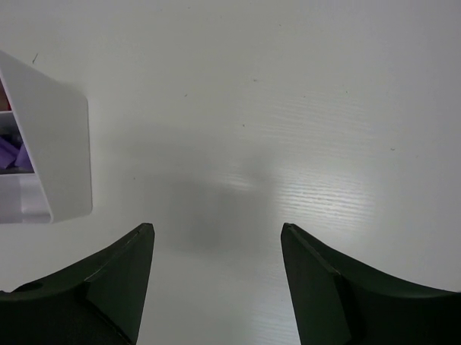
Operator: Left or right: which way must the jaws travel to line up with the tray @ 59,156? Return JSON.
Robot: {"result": "left"}
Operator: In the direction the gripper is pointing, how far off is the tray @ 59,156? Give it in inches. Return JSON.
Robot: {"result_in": 5.2}
